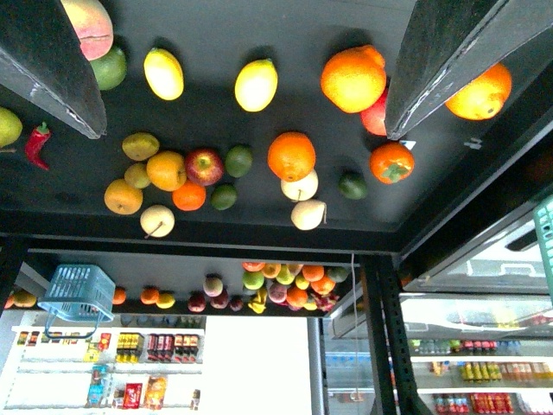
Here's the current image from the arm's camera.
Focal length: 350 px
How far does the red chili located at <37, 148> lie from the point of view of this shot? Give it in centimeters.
75.6
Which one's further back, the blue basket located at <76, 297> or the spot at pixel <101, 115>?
blue basket located at <76, 297>
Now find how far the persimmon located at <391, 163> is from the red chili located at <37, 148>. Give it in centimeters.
77.1
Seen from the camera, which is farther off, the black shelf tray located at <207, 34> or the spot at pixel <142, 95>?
spot at pixel <142, 95>
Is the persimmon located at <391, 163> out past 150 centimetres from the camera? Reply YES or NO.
NO
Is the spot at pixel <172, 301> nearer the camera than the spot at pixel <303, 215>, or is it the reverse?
spot at pixel <303, 215>
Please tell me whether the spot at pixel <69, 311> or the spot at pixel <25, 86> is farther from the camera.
spot at pixel <69, 311>
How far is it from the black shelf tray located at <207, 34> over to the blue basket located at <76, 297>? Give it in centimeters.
136.7
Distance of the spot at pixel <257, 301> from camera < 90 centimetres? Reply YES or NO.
NO
